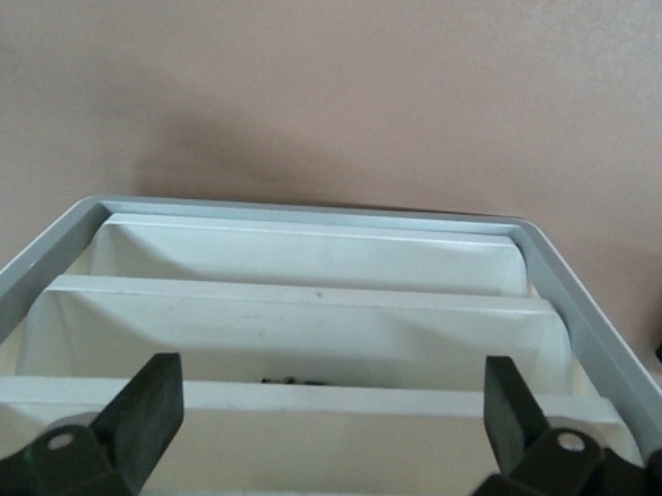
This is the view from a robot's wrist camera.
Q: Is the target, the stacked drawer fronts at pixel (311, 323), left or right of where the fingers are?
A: left
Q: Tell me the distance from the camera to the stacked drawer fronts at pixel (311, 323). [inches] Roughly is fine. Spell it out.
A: ten inches
